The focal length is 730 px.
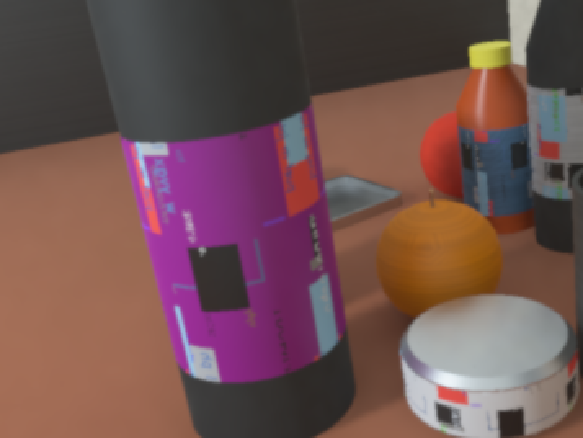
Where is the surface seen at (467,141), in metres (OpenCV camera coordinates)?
(0.129, -0.057, 0.529)

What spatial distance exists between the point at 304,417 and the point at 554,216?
240mm

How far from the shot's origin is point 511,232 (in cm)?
53.9

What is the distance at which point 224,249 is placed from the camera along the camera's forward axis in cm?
31.8

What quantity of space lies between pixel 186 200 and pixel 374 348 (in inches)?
6.54

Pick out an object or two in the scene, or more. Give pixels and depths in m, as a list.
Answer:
- can (490, 368): 0.324 m
- bottle (570, 69): 0.446 m

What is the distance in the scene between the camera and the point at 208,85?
0.293m

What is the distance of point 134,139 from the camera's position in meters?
0.315

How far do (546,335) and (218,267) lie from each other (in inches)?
6.18

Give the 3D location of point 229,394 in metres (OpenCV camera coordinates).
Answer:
(-0.028, 0.081, 0.346)

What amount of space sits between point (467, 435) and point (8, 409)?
0.856ft

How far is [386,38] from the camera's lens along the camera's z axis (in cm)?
112.6

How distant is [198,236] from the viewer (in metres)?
0.318

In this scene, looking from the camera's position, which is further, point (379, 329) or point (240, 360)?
point (379, 329)

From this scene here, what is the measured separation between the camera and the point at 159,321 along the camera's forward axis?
0.505 metres

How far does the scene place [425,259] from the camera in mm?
402
